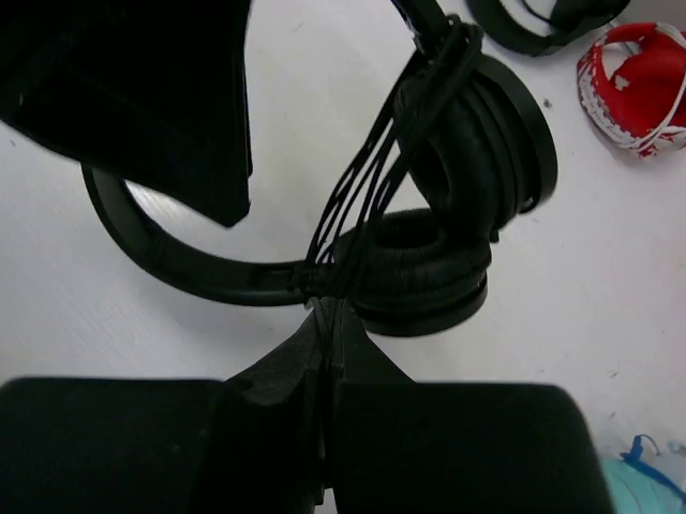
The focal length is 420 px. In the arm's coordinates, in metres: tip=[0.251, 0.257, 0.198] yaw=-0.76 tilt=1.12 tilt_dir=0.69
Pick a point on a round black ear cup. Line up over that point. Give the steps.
Round black ear cup: at (422, 286)
Spot straight below the gripper: (285, 333)
Offset right in the image ~ 0.036 m
Offset up in the image ~ 0.011 m
Image right, in the arm's axes = (cos(yaw), sin(yaw)) = (cos(-0.76), sin(-0.76)) = (0.725, -0.689)
Image up, in the arm's axes = (-sin(yaw), cos(yaw)) = (0.689, 0.725)
Move = offset right * image right + offset up * image up = 0.036 * (0.725, -0.689) + 0.011 * (0.689, 0.725) = (0.034, -0.017) m
New position = tip + move = (0.251, 0.257) + (0.034, -0.017) = (0.285, 0.240) m
Distance to move = sqrt(0.034**2 + (-0.017)**2) = 0.038 m
Lined up to begin with (within 0.02 m)? 0.038 >= 0.02, so no
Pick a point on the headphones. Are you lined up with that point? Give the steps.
Headphones: at (482, 161)
Spot straight below the gripper: (285, 333)
Offset right in the image ~ 0.049 m
Offset up in the image ~ 0.053 m
Image right, in the arm's axes = (cos(yaw), sin(yaw)) = (cos(-0.76), sin(-0.76)) = (0.725, -0.689)
Image up, in the arm's axes = (-sin(yaw), cos(yaw)) = (0.689, 0.725)
Move = offset right * image right + offset up * image up = 0.049 * (0.725, -0.689) + 0.053 * (0.689, 0.725) = (0.072, 0.005) m
New position = tip + move = (0.251, 0.257) + (0.072, 0.005) = (0.323, 0.262) m
Distance to move = sqrt(0.072**2 + 0.005**2) = 0.072 m
Lined up (within 0.02 m)? 0.072 >= 0.02, so no
